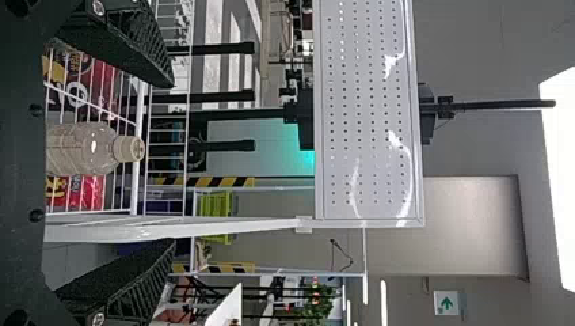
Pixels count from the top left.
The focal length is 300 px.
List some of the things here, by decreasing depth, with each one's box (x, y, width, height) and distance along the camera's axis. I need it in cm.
white perforated metal panel: [315, 0, 108, 227], 53.9 cm
clear plastic bottle: [46, 122, 99, 55], 32.9 cm

